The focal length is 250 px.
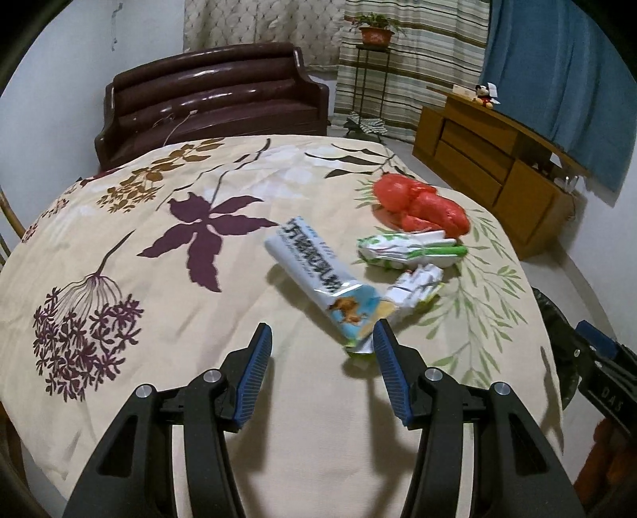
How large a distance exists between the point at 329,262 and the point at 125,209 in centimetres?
26.5

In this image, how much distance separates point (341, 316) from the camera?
0.137 m

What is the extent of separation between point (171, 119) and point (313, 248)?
82.19 inches

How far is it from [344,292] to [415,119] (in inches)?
95.14

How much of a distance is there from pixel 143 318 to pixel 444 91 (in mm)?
2492

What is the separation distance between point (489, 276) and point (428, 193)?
9.2cm

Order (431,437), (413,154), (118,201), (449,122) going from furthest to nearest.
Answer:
(413,154) → (449,122) → (118,201) → (431,437)

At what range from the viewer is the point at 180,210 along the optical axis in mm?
214

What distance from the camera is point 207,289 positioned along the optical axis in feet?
0.519

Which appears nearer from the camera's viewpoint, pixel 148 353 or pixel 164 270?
pixel 148 353

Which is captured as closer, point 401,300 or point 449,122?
point 401,300

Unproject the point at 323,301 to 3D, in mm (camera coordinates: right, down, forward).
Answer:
(1, 19, 139)

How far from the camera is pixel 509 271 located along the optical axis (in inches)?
7.32

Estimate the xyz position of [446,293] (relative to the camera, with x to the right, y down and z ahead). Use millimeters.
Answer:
(96, 19, 170)

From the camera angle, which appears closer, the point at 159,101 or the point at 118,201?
the point at 118,201

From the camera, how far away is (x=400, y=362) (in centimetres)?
8.4

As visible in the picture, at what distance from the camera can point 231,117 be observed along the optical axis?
4.705 feet

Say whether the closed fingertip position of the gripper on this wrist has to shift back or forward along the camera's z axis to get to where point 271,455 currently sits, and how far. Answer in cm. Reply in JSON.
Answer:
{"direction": "back", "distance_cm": 3.7}

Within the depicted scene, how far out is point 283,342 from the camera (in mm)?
138

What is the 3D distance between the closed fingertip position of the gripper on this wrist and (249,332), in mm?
46

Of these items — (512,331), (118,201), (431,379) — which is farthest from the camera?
(118,201)

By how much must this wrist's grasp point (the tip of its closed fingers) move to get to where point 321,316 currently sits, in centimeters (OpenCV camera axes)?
(0.0, -0.4, 2.1)

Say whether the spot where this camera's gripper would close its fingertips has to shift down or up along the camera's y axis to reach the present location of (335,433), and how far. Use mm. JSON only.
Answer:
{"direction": "down", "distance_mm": 50}

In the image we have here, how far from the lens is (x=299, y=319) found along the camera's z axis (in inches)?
5.87

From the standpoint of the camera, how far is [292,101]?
5.716 feet

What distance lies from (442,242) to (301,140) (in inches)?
13.38

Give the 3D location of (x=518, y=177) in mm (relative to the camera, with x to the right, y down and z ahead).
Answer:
(1077, -497, 953)
